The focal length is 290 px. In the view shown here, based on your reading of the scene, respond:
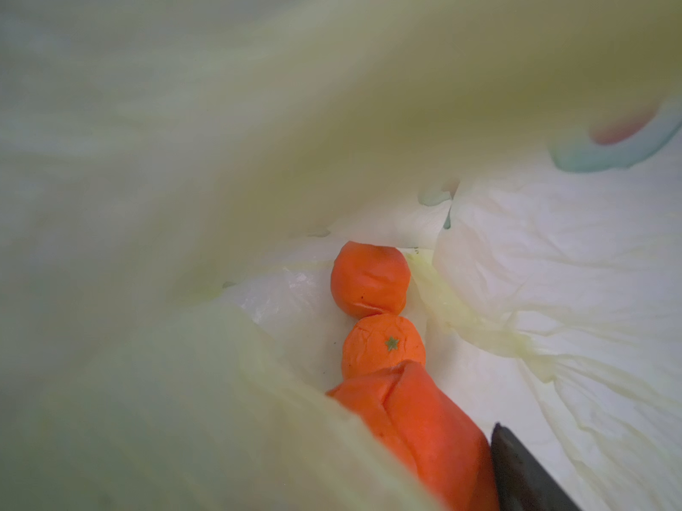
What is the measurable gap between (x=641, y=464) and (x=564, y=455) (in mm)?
55

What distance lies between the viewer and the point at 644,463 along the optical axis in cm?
17.4

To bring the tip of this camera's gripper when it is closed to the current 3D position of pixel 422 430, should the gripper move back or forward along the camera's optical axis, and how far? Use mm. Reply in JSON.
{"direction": "back", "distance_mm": 18}

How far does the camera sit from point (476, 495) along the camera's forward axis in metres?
0.065

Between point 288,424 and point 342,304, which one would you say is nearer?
point 288,424

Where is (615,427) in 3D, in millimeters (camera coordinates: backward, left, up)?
(-189, -213, -125)

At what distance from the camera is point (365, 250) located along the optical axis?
219 mm

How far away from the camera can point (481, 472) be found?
70mm

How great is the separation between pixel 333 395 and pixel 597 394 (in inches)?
9.72

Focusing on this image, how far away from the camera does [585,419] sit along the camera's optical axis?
7.70 inches

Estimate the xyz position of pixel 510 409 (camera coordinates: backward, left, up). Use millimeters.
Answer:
(-209, -137, -116)

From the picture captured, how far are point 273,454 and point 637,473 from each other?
268 millimetres

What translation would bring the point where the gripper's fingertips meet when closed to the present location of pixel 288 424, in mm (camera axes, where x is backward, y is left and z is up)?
(0, 29, 4)

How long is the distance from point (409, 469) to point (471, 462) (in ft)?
0.060

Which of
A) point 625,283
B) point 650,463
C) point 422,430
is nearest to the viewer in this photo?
point 422,430

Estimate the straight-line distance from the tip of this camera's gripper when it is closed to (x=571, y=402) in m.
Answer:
0.214

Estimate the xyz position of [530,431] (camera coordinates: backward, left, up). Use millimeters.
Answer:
(-198, -146, -128)

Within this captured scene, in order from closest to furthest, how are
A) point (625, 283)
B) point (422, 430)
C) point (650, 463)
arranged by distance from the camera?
1. point (422, 430)
2. point (650, 463)
3. point (625, 283)

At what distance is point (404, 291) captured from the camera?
21.4cm

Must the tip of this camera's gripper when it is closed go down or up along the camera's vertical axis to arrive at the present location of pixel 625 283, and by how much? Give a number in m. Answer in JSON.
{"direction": "up", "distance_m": 0.030}

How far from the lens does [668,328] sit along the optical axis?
224mm

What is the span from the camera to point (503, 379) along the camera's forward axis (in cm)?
22.3

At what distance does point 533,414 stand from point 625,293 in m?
0.159

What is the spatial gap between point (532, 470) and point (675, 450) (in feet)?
0.808

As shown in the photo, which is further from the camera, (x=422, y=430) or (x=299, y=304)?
(x=299, y=304)

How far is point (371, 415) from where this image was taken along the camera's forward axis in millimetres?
78
